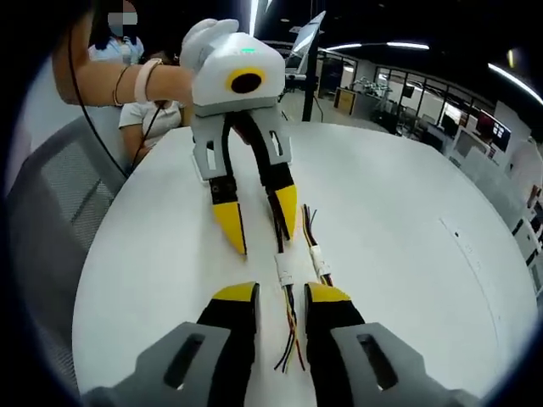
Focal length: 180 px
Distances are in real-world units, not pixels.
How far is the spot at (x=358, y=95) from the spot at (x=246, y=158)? The 3D distance between the spot at (x=358, y=95) and the spot at (x=246, y=158) comes to 498 cm.
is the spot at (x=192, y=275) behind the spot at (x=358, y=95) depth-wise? No
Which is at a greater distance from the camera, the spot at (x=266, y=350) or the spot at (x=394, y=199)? Looking at the spot at (x=266, y=350) and the spot at (x=394, y=199), the one further back is the spot at (x=394, y=199).
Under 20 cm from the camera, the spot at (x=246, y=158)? No
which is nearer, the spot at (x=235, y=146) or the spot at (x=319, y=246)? Between the spot at (x=235, y=146) and the spot at (x=319, y=246), the lens is nearest to the spot at (x=319, y=246).
